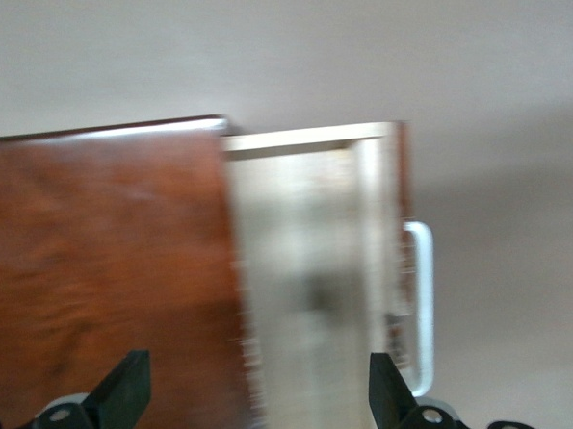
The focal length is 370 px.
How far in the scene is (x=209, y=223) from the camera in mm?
224

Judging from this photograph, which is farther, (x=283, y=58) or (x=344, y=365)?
(x=283, y=58)

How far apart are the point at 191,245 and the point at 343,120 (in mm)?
264

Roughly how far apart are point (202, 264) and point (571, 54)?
48.2cm

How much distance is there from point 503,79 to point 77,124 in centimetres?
47.9

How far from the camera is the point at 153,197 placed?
21.8 centimetres

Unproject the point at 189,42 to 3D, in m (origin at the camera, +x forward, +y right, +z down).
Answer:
(0.392, -0.102, -0.181)

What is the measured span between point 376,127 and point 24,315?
0.845ft

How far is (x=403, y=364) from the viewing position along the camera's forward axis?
1.061ft

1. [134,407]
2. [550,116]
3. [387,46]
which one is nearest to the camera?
[134,407]

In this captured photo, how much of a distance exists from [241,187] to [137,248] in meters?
0.108

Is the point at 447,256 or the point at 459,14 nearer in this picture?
the point at 459,14

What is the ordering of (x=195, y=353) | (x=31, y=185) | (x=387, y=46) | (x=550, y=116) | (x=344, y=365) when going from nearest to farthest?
(x=31, y=185) < (x=195, y=353) < (x=344, y=365) < (x=387, y=46) < (x=550, y=116)

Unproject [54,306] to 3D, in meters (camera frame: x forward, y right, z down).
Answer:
(0.225, -0.142, 0.056)

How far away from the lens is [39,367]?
23.2 centimetres

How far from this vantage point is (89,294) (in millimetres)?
226

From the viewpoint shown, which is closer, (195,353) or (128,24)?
(195,353)

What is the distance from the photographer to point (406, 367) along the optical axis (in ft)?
1.124

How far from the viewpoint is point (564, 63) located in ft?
1.419

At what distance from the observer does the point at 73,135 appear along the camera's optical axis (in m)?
0.208

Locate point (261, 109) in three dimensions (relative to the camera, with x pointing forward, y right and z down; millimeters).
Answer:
(413, -28, -116)

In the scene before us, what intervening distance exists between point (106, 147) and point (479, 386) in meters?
0.553

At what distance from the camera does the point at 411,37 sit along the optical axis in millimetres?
412
